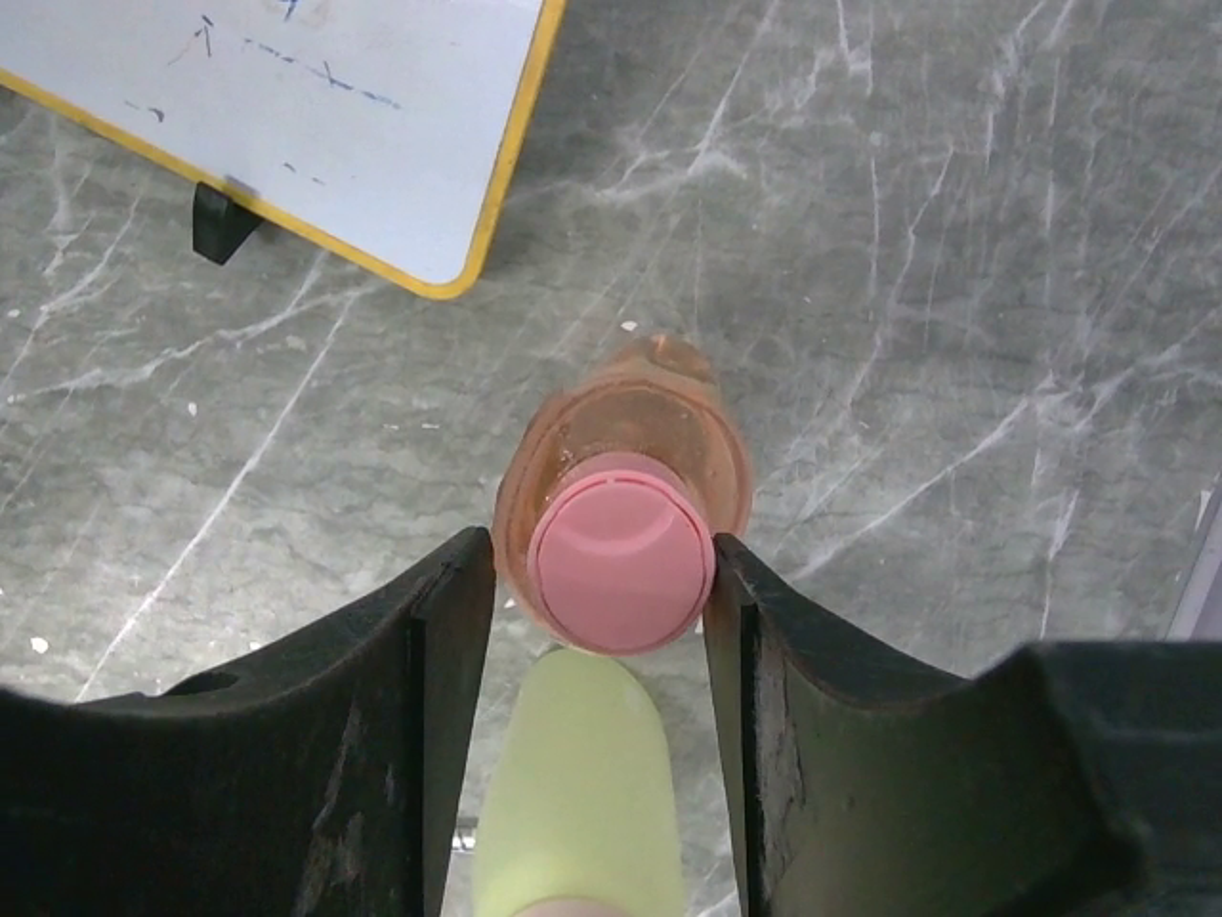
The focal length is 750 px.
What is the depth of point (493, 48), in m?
0.23
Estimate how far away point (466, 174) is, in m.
0.26
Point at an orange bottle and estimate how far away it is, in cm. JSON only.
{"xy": [631, 467], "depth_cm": 13.1}
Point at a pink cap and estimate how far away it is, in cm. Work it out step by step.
Position in the image: (621, 562)
Edges: (580, 646), (668, 470)
Span in pixels = √((668 - 580)² + (646 - 470)²) = 197 px
Physical span ≈ 3.4 cm
Depth = focal length × physical span / span in pixels = 750 × 3.4 / 197 = 12.9 cm
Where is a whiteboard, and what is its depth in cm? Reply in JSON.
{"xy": [363, 123], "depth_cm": 25.6}
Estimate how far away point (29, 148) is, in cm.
30.9
